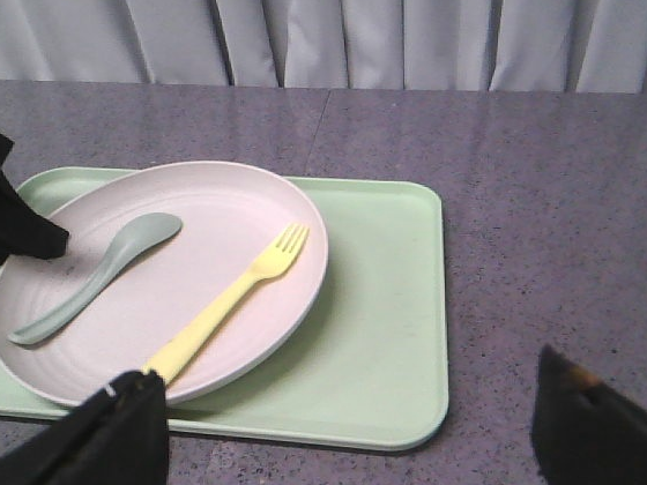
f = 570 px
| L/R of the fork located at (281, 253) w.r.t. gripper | left |
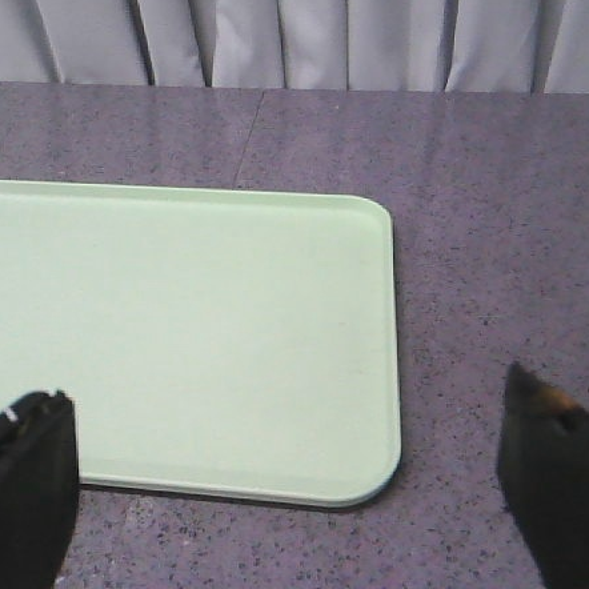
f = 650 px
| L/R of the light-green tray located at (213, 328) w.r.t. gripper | left |
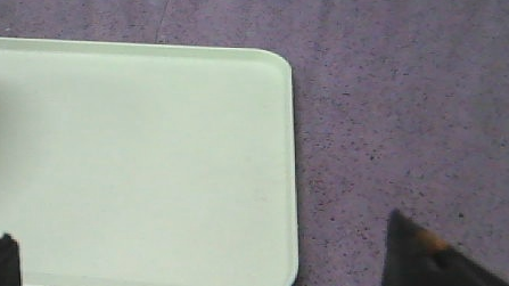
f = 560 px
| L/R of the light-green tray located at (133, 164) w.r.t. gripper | left |
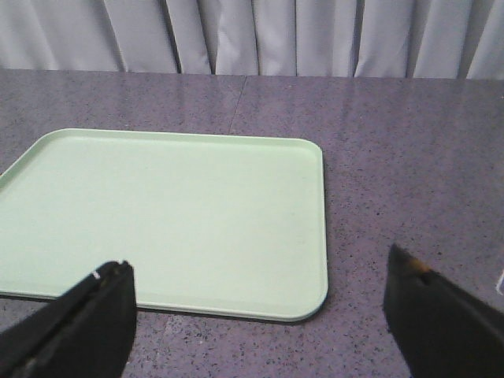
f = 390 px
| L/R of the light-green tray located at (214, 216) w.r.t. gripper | left |
